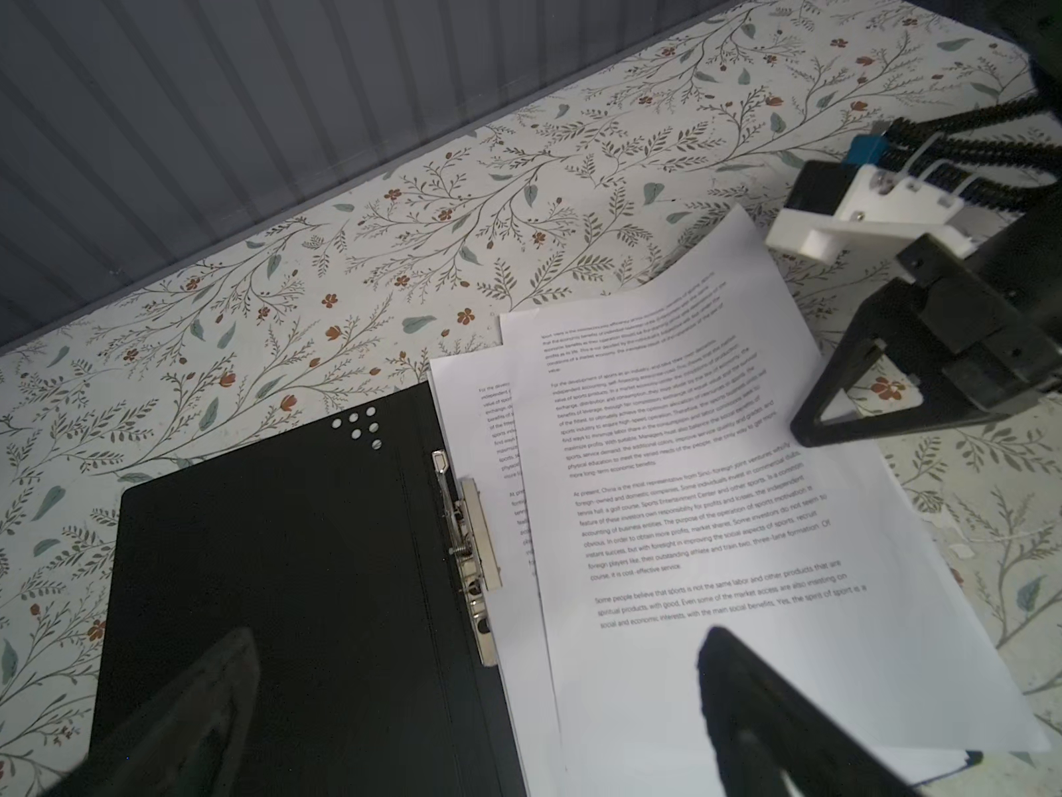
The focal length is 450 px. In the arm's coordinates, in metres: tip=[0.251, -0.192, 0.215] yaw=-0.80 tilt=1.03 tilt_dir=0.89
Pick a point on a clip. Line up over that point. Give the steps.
Clip: at (476, 546)
Going straight down, the gripper lands at: (534, 679)
Error right in the picture ≈ -0.031 m
Error up in the picture ≈ 0.071 m
Picture right, in the arm's axes = (cos(yaw), sin(yaw)) = (cos(-0.80), sin(-0.80)) = (0.697, -0.717)
Picture up, in the arm's axes = (-sin(yaw), cos(yaw)) = (0.717, 0.697)
Move = error right × picture right + error up × picture up = -0.031 × (0.697, -0.717) + 0.071 × (0.717, 0.697) = (0.029, 0.072) m
Goal = tip + move = (0.251, -0.192) + (0.029, 0.072) = (0.280, -0.120) m
Distance to move = √(0.029² + 0.072²) = 0.078 m
Lined up to begin with (within 0.02 m)? 0.078 ≥ 0.02, so no
